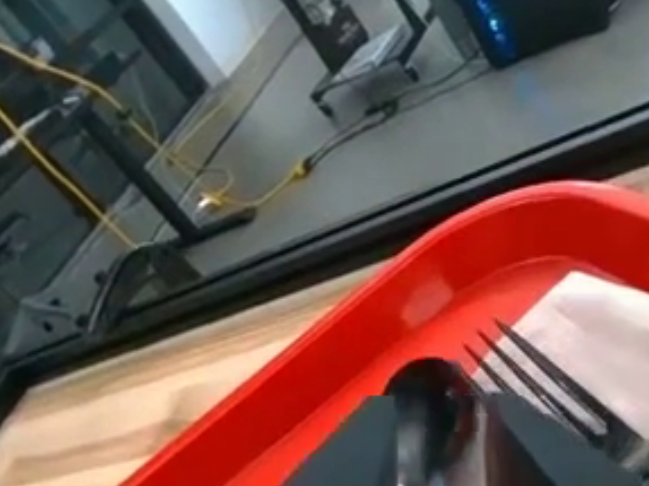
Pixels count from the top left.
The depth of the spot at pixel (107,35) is 435 centimeters.
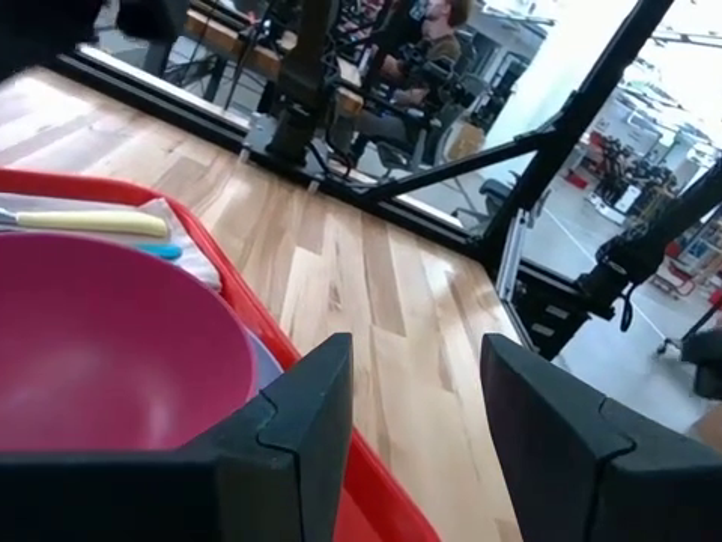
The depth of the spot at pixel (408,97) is 204 centimeters.
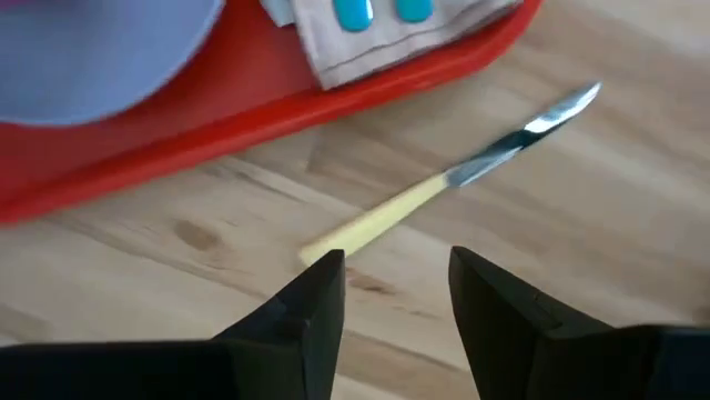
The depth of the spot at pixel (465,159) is 23 centimeters.
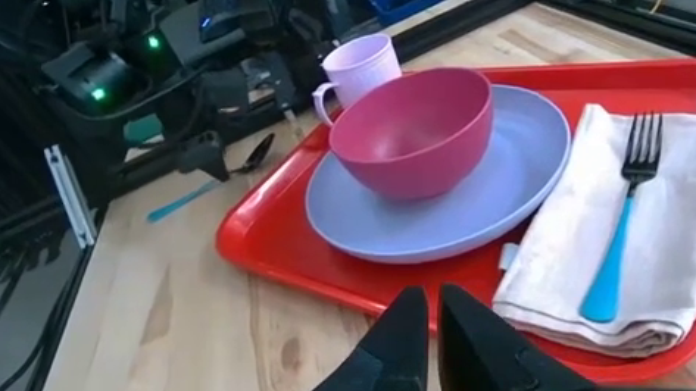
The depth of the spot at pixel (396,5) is 321 centimeters.
